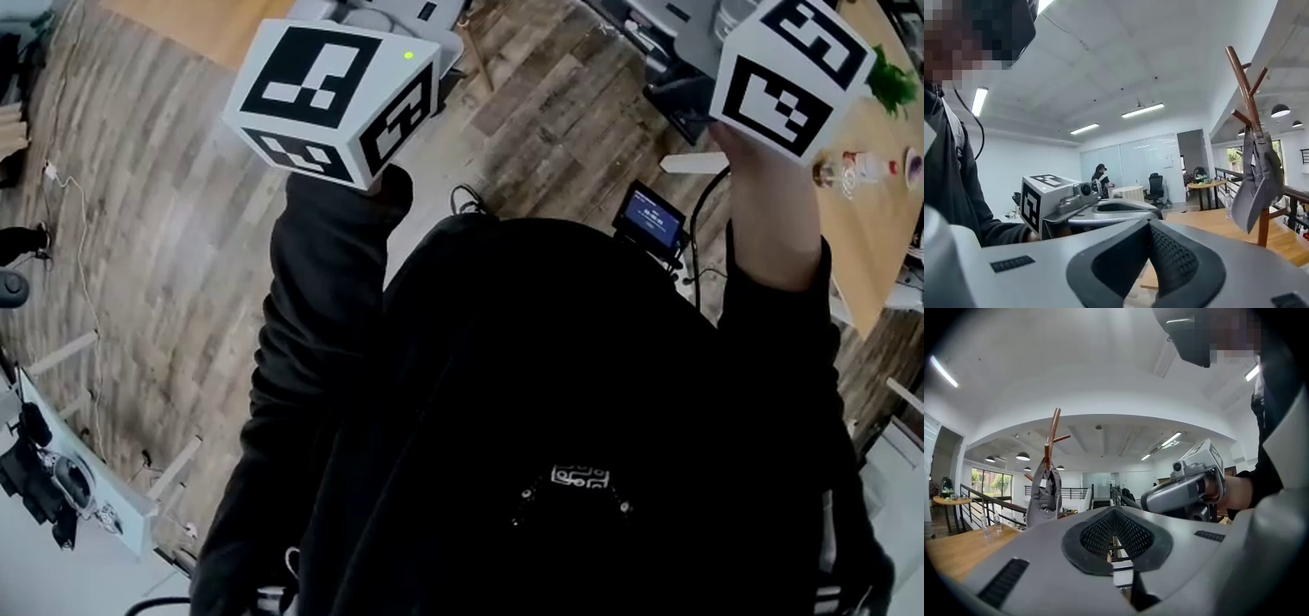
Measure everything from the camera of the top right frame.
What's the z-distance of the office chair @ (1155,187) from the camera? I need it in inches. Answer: 150.7 inches from the camera.
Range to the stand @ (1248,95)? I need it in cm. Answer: Maybe 24.5 centimeters.
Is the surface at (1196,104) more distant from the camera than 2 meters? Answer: yes
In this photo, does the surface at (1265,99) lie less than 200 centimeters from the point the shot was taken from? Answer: no
